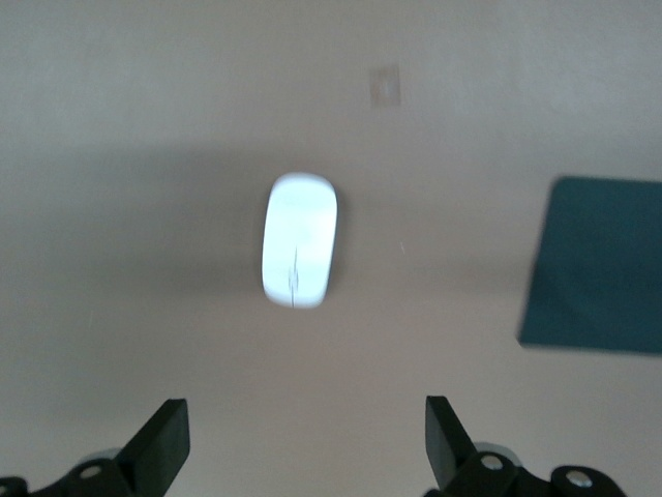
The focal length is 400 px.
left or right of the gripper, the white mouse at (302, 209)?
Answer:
Left.
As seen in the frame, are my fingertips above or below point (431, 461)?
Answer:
Above.
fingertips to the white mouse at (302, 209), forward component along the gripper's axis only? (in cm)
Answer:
Around 18.1 cm.
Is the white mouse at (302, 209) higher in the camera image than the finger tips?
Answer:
Yes.
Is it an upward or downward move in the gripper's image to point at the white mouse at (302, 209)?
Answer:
Up.
